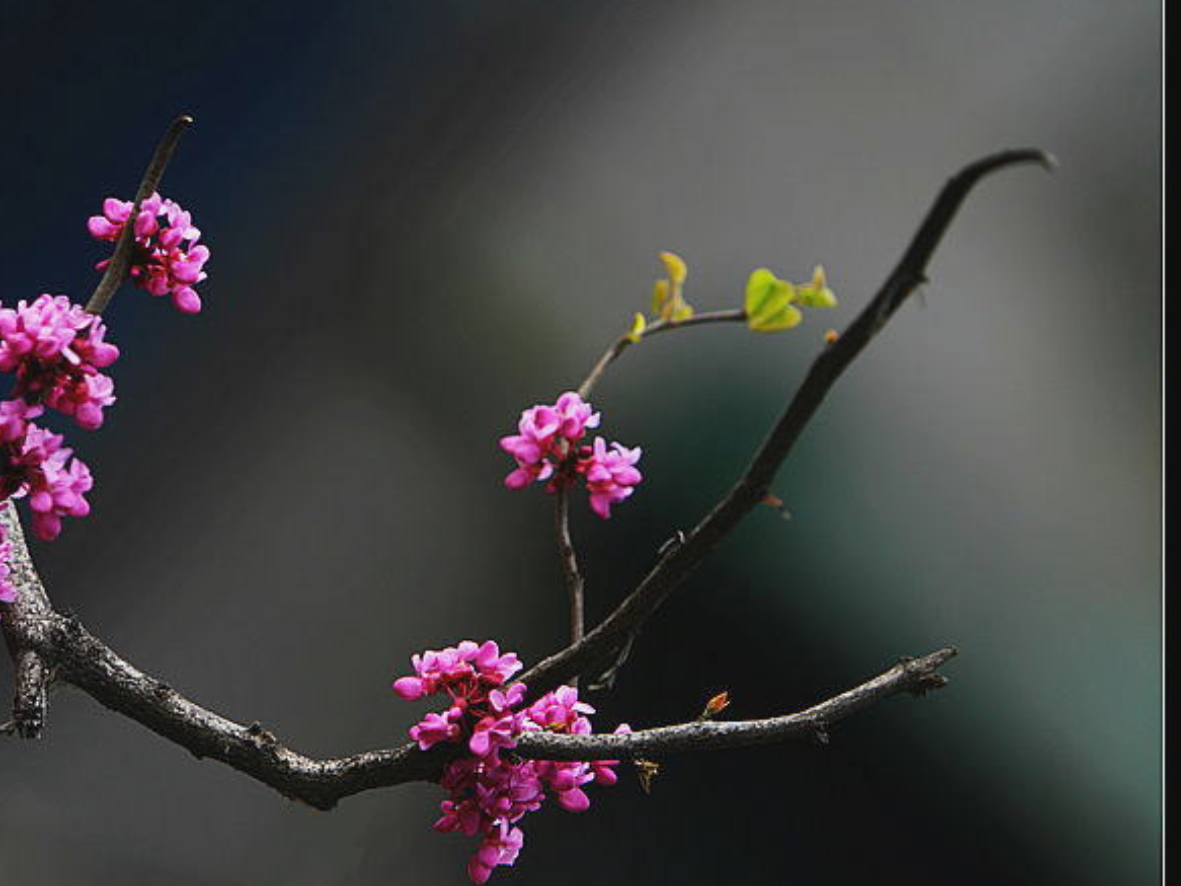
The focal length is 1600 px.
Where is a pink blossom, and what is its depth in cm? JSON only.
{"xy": [489, 747], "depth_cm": 41.7}
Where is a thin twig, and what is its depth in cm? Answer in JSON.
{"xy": [738, 730], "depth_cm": 41.5}
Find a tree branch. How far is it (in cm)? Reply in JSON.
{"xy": [203, 726], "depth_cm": 43.9}
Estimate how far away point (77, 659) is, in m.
0.447
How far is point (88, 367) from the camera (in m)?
0.406
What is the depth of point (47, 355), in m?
0.397
